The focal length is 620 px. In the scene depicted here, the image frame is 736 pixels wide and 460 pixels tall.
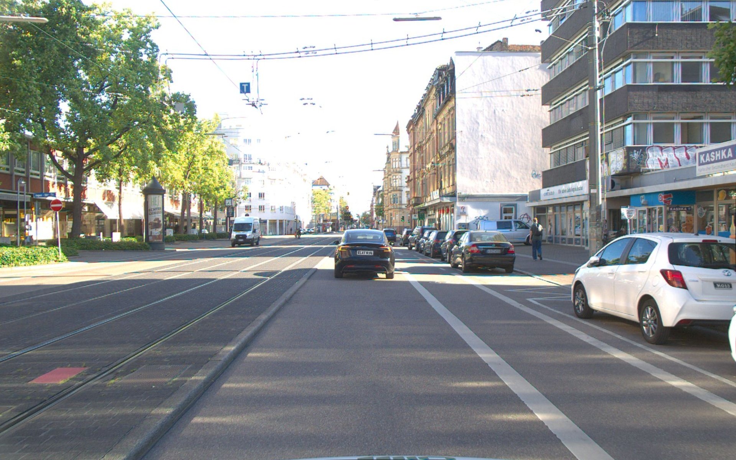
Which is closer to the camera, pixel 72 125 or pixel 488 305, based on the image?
pixel 488 305

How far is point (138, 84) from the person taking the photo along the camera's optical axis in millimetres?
42459

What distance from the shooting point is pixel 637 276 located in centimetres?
919

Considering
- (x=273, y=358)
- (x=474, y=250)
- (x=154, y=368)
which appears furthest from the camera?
(x=474, y=250)

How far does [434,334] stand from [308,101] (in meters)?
14.0

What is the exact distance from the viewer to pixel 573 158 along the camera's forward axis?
4068 centimetres

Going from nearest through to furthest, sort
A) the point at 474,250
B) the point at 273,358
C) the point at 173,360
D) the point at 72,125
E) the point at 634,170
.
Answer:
the point at 173,360 → the point at 273,358 → the point at 474,250 → the point at 634,170 → the point at 72,125

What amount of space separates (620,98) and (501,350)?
28.4 meters

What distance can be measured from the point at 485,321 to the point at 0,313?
800 cm

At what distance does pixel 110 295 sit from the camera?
13102mm

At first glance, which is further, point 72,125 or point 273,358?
point 72,125

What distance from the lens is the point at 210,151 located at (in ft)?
253

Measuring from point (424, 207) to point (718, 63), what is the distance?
208ft

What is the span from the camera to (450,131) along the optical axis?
5618 cm

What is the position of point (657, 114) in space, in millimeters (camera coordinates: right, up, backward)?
(14709, 5555, -32137)

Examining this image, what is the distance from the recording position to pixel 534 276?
20.1m

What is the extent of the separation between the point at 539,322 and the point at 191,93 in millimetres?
42575

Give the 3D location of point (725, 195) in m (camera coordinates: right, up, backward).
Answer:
(15.21, 1.29, -26.81)

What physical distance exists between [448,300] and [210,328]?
5.96 metres

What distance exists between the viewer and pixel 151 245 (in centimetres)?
4590

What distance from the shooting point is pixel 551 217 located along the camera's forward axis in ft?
153

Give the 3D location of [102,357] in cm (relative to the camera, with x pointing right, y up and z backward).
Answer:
(-294, -136, -670)

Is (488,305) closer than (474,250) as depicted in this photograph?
Yes
